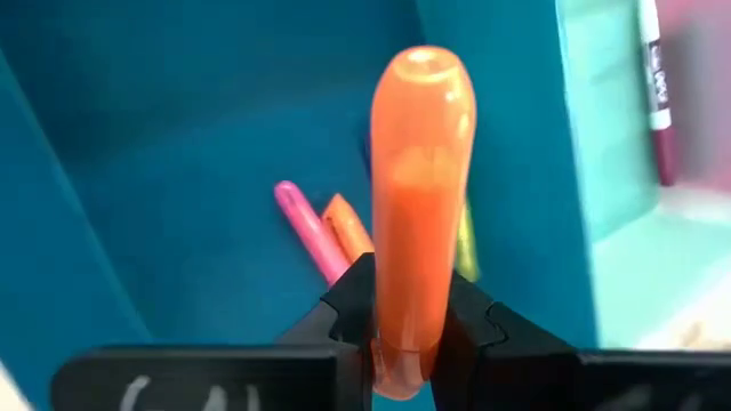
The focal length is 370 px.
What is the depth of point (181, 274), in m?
0.155
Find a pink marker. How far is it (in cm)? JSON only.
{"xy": [326, 252], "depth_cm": 16.8}
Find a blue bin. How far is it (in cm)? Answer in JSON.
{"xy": [184, 102], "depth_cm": 14.6}
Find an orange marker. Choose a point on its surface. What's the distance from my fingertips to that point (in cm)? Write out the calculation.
Where the fingertips would meet: at (402, 273), depth ≈ 11.0 cm
Orange marker: at (423, 115), depth ≈ 4.7 cm
Ahead = object depth - fingertip depth = 4.7 - 11.0 = -6.3 cm
Right of the fingertips ≈ -0.3 cm
Down from the fingertips ≈ -3.1 cm
Straight-line distance = √(ahead² + right² + down²) = √((-6.3)² + (-0.3)² + (-3.1)²) = 7.0 cm
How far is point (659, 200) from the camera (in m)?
0.291
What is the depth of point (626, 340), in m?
0.300
